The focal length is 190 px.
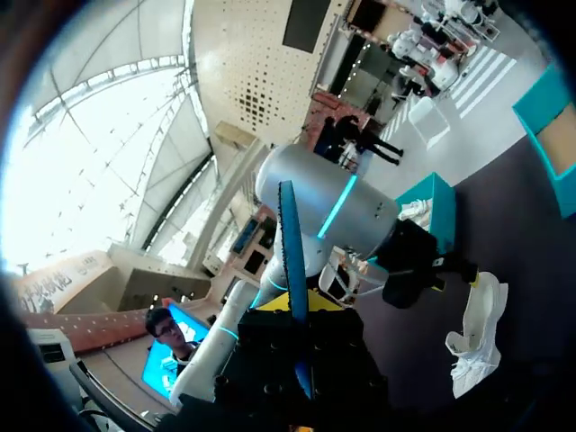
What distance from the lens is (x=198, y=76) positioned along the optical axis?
4962 mm

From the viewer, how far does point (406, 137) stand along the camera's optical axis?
10.053ft

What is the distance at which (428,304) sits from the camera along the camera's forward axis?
45.6 centimetres

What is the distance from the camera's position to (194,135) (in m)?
6.347

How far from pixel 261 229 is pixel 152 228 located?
14.589 feet

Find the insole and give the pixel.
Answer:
[293, 260]

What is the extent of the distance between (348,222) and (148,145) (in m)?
7.073

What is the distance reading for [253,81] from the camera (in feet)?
17.931

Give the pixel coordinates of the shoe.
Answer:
(476,333)

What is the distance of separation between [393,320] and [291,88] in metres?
7.295

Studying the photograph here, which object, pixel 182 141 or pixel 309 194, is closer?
pixel 309 194

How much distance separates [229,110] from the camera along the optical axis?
6.566 m

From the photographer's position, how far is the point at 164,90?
3.921 meters

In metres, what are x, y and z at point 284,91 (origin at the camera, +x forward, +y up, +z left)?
(5.763, 4.761, 0.611)

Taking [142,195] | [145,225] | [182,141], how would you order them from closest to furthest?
[142,195], [145,225], [182,141]

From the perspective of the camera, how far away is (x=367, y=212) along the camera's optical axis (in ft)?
0.699

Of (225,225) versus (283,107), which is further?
(225,225)

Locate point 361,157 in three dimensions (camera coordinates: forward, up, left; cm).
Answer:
(638.1, 232.9, -217.2)

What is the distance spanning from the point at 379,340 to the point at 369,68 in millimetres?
7360
